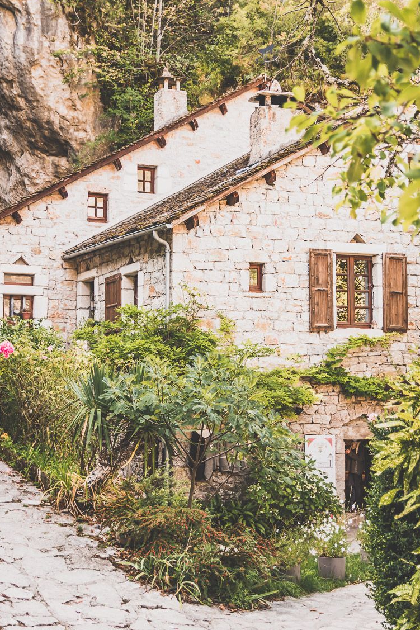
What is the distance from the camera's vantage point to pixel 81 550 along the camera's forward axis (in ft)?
23.7

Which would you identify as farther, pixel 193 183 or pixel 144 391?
pixel 193 183

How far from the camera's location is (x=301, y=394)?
11.7 m

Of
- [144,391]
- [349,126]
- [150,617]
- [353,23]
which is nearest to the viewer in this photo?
[349,126]

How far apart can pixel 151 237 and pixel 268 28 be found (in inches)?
576

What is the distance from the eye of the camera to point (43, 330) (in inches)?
546

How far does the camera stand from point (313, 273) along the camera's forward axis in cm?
1235

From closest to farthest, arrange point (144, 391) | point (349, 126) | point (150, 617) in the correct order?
point (349, 126)
point (150, 617)
point (144, 391)

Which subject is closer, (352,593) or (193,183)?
(352,593)

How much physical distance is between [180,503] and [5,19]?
60.9 feet

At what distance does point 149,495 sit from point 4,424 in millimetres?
4447

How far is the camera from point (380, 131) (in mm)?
2376

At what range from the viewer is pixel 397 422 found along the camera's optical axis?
3972mm

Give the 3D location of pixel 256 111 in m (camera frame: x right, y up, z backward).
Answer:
(0.86, 3.73, -13.31)

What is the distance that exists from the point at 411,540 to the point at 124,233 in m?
8.96

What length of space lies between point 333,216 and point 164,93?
25.9 feet

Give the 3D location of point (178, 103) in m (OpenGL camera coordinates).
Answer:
(-0.81, 5.49, -18.90)

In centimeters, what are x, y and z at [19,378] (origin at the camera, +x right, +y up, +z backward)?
(-274, -91, -1054)

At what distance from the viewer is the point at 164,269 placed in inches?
461

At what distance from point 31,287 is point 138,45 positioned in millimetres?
10653

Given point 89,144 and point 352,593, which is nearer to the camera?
point 352,593

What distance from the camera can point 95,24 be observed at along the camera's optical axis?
22.7 m

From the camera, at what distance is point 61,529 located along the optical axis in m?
7.71
